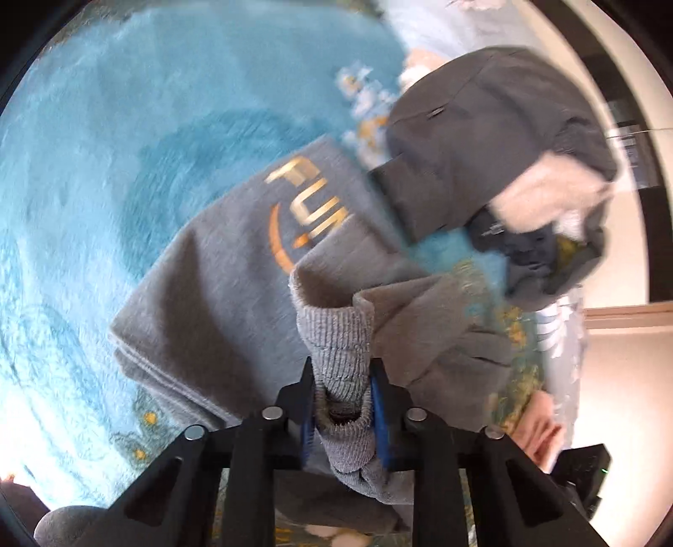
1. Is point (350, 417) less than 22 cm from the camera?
yes
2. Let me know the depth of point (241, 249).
Along the camera's viewing axis, point (241, 249) is 14.2 cm out.
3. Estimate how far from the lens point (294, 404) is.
The camera is separated from point (294, 404) by 8.6 cm.
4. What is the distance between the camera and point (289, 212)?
Looking through the camera, point (289, 212) is about 16.0 cm away.
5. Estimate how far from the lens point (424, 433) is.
The distance from the camera to point (424, 433) is 6.7 cm.
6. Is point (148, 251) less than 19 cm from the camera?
yes
